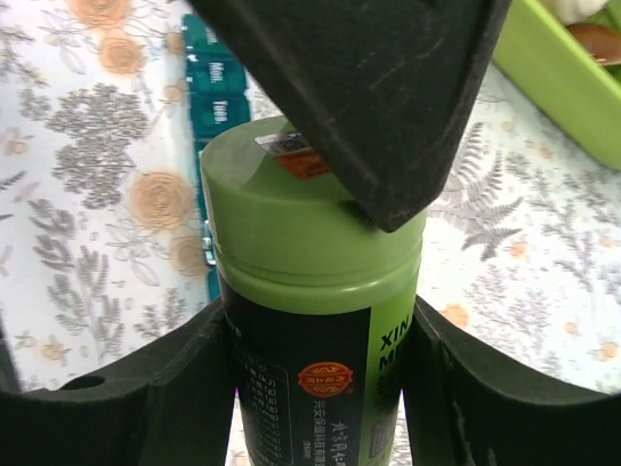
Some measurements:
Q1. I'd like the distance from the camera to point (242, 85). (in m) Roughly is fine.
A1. 0.30

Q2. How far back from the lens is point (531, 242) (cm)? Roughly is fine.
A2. 36

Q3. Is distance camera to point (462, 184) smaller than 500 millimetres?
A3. Yes

